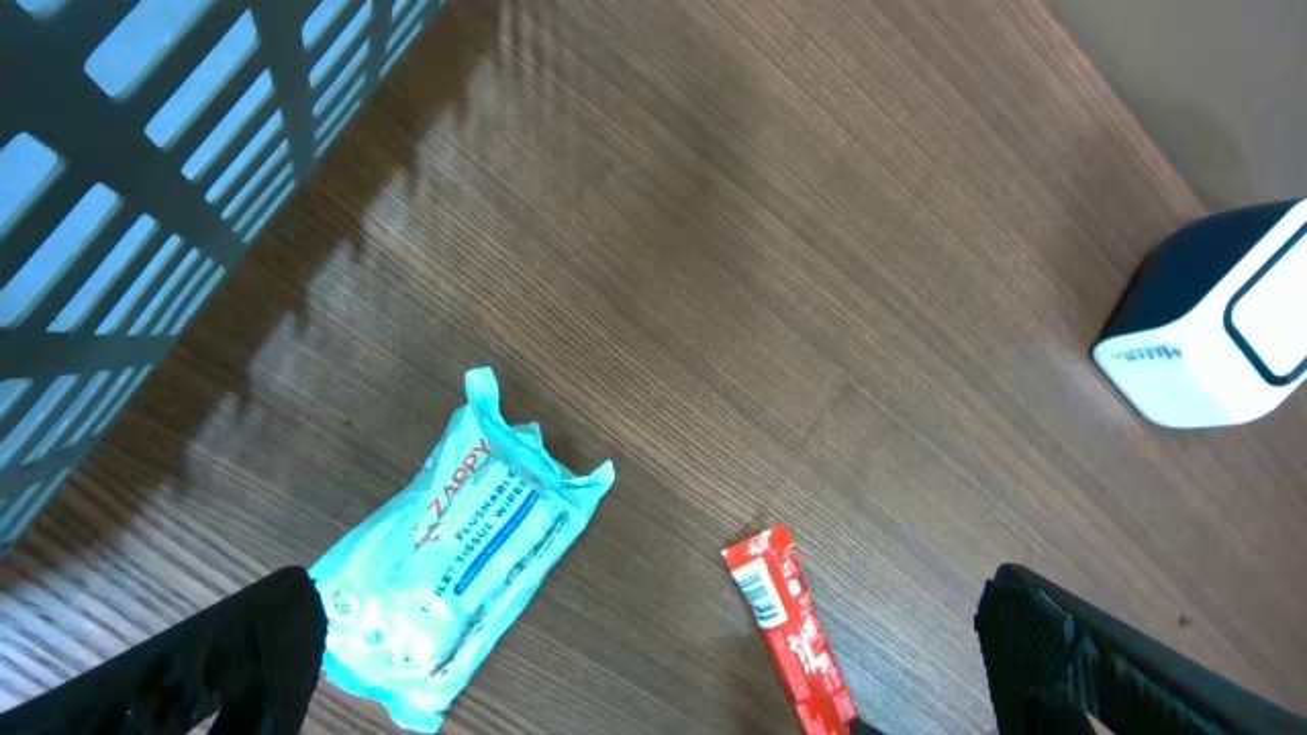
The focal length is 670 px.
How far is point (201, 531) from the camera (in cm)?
24.7
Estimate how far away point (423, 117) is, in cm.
28.0
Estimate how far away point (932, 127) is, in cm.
37.7
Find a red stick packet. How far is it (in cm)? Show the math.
Location: (764, 554)
Edges: (769, 647), (820, 626)
Apparent span = sqrt((820 - 769)**2 + (647 - 626)**2) = 55 px
Actual span ~ 2.8 cm
Depth = focal length * actual span / apparent span = 670 * 2.8 / 55 = 34.1 cm
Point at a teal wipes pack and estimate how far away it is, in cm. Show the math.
Location: (429, 580)
Edges: (345, 689), (537, 424)
Apparent span = sqrt((537 - 345)**2 + (689 - 424)**2) = 327 px
Actual span ~ 12.0 cm
Depth = focal length * actual span / apparent span = 670 * 12.0 / 327 = 24.6 cm
